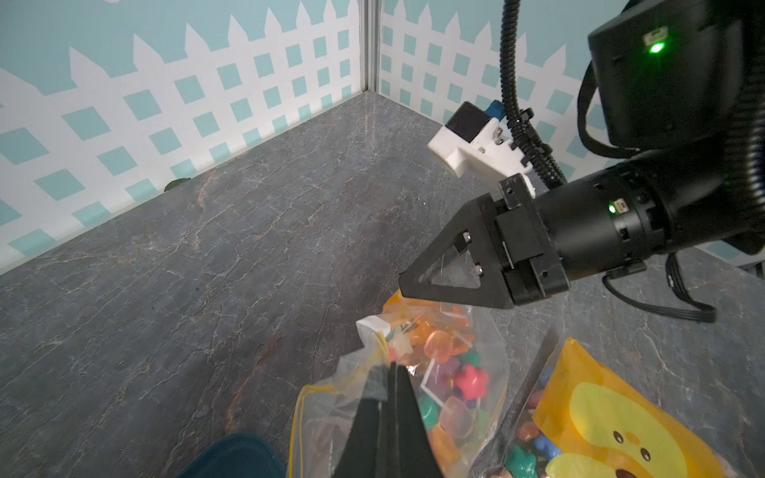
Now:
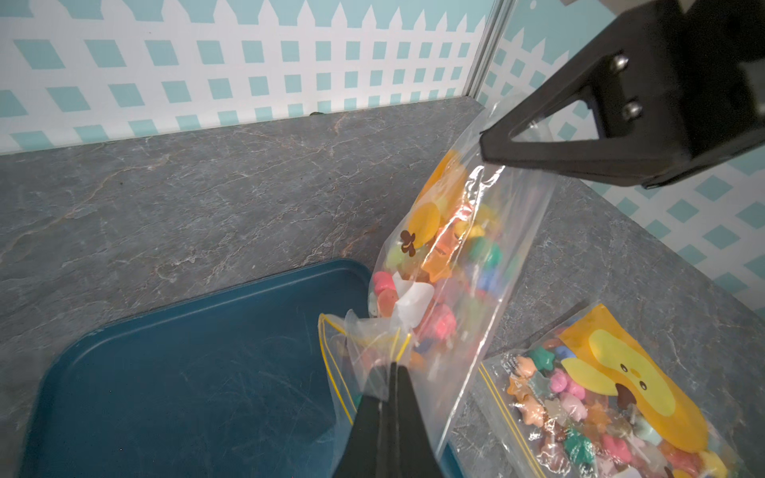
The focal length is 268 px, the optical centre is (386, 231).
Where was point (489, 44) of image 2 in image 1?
[371, 25]
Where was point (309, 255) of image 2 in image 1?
[174, 446]
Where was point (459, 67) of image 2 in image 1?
[346, 61]
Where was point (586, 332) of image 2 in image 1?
[564, 399]
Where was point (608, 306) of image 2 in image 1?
[577, 330]
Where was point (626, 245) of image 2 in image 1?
hidden
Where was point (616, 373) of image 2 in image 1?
[612, 452]
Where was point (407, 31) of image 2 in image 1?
[258, 41]
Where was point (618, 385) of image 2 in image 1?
[618, 471]
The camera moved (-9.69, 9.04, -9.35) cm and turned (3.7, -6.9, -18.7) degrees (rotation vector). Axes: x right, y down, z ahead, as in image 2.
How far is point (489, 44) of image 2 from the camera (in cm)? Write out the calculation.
In image 1: (371, 25)
Lens distortion: small, but non-square pixels can throw off triangulation
Depth by eye ≈ 65.4 cm
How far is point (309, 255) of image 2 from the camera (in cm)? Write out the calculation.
In image 1: (174, 446)
Lens distortion: small, but non-square pixels can throw off triangulation
Depth by eye ≈ 32.1 cm
